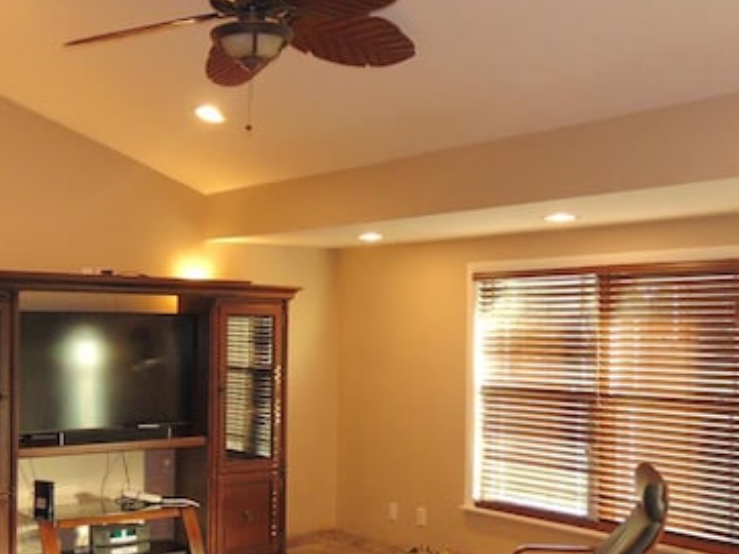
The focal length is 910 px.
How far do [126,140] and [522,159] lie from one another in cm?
254

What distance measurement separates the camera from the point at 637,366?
5.36 meters

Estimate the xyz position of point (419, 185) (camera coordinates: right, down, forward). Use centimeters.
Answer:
(26, -48, 492)

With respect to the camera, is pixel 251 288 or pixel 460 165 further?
pixel 251 288

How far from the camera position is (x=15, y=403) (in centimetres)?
479

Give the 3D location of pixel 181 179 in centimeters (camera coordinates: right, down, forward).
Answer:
(-127, -66, 608)

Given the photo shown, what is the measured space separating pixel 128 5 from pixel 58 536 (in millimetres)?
3098

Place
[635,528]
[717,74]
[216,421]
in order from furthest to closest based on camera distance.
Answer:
[216,421], [635,528], [717,74]

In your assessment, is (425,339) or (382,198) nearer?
(382,198)

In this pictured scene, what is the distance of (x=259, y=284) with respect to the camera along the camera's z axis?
6.46 metres

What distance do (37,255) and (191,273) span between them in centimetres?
114

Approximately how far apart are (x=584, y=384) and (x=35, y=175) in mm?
3551

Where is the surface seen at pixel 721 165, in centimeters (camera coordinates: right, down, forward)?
(137, -44, 378)

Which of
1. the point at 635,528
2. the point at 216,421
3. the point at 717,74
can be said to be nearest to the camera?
the point at 717,74

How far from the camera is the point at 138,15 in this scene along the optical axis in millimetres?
4020

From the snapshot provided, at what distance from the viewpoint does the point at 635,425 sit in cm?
535

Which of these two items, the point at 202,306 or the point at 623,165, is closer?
the point at 623,165

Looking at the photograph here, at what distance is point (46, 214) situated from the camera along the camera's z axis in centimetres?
547

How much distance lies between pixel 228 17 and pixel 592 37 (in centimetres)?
150

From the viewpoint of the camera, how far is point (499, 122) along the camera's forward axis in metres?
4.36

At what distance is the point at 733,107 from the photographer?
3749mm

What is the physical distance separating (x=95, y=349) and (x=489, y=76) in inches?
110

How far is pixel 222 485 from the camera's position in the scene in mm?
5659
